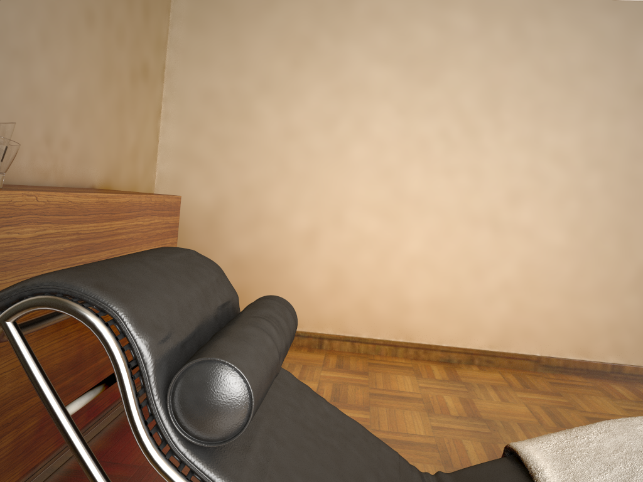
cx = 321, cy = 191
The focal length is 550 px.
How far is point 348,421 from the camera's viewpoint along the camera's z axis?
4.23 feet

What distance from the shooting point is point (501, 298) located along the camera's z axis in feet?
11.2

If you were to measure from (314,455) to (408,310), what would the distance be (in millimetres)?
2495

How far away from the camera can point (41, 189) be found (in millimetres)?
1804

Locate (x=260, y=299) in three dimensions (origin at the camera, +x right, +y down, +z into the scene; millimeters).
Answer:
(-141, 250, 1274)

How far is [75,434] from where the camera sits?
0.81 metres

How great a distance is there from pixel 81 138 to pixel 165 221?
564 millimetres

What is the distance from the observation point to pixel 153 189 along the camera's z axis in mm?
3561

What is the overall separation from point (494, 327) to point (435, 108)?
55.1 inches

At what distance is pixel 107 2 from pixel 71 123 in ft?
2.22

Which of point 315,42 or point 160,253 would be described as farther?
point 315,42

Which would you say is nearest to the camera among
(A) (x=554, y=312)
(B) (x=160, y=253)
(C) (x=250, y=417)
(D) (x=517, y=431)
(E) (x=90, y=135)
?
(C) (x=250, y=417)

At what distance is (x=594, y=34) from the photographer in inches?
134

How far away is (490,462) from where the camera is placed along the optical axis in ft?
4.24

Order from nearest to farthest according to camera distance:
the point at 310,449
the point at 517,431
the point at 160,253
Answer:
the point at 310,449, the point at 160,253, the point at 517,431

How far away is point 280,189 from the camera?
3523mm

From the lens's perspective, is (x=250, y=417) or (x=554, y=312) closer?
(x=250, y=417)

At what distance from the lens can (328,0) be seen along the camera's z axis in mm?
3526

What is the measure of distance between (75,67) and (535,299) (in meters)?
2.86

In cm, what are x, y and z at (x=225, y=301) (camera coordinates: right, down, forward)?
(-21, 24, 122)

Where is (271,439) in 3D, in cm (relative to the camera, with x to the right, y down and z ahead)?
(-9, 44, 98)

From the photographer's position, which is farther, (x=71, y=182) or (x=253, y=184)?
(x=253, y=184)

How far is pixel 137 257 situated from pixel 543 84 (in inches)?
118
